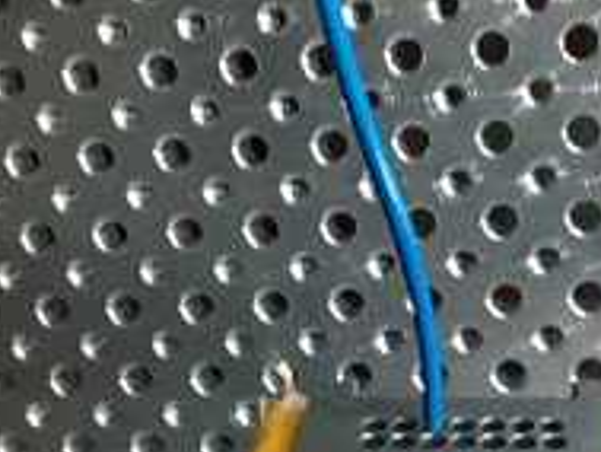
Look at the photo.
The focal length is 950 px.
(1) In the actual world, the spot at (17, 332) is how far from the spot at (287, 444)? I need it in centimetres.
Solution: About 15.6 cm
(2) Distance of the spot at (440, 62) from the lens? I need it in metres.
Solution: About 0.221 m
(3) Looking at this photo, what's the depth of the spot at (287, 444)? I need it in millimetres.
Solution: About 134 mm
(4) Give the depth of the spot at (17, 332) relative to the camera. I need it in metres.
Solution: About 0.272 m
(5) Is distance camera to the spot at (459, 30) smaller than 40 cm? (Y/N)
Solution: Y
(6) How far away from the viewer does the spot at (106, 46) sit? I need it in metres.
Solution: About 0.245 m
